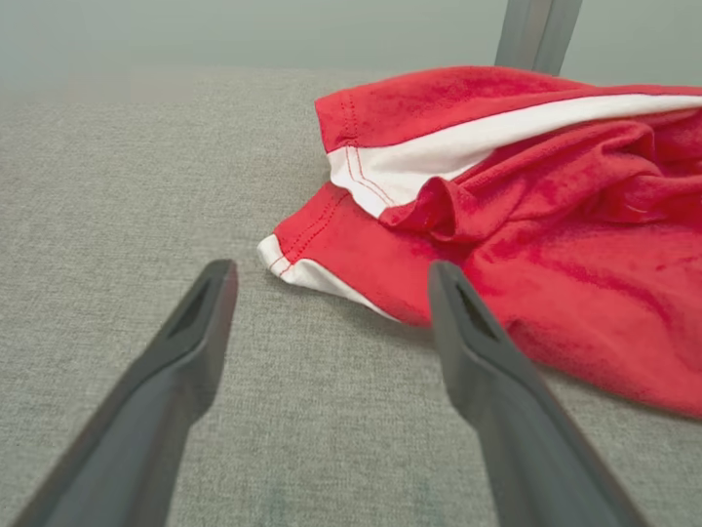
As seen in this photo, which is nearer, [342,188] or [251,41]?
[342,188]

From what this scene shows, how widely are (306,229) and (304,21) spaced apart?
54.5cm

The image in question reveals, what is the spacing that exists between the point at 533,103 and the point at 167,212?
0.189 m

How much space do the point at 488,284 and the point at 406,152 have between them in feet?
0.249

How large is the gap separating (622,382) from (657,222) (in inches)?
4.06

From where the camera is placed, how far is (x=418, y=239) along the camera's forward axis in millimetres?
209

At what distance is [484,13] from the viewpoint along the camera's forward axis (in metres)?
0.653

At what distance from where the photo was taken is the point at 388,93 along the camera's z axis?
0.233m

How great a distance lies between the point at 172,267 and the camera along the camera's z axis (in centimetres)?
21.6

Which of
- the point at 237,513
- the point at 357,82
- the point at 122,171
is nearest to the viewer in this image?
the point at 237,513

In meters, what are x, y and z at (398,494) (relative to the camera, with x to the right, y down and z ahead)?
(0.015, 0.074, 0.155)

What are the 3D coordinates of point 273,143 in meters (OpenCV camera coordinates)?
(-0.049, -0.075, 0.296)

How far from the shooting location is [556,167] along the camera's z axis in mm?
221

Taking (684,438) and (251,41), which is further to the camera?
(251,41)

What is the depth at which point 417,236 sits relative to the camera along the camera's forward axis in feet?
0.687

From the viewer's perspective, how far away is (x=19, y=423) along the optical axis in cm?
16.4

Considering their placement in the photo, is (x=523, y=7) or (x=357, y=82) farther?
(x=523, y=7)

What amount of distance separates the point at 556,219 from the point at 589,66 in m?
0.598

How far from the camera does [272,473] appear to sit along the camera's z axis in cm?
15.7

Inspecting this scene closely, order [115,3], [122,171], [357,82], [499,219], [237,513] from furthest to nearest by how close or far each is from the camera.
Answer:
[115,3] > [357,82] > [122,171] > [499,219] > [237,513]

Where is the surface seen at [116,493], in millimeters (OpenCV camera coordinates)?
(-30, 29, 59)

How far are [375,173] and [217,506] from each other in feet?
0.503

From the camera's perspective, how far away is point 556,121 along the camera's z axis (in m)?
0.219
